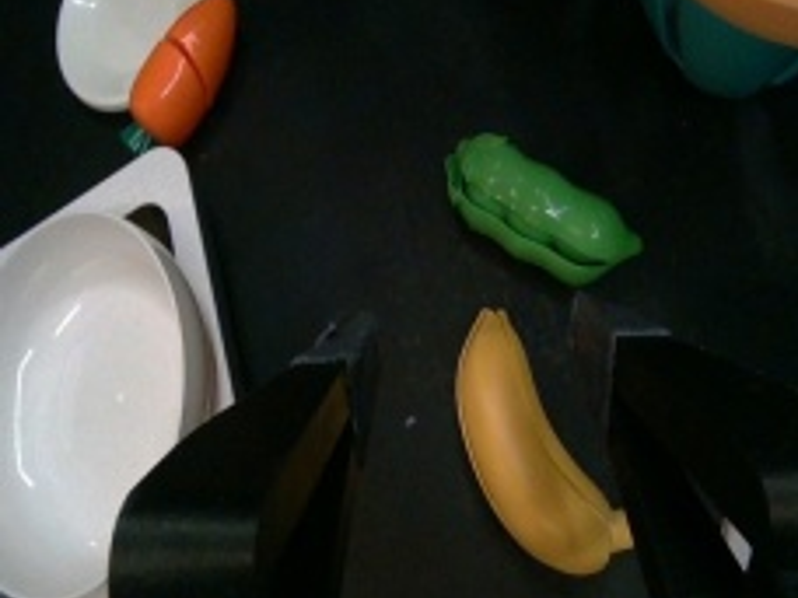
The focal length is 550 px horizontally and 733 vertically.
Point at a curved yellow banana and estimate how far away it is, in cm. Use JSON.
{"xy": [533, 456], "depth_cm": 22.3}
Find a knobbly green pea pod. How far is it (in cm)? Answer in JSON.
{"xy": [540, 204], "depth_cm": 24.6}
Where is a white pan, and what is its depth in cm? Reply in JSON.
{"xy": [99, 431], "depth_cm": 24.0}
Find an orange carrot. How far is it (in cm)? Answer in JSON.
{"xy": [190, 50], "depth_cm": 31.0}
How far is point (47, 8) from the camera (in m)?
0.39
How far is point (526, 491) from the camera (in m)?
0.22
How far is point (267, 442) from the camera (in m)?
0.09
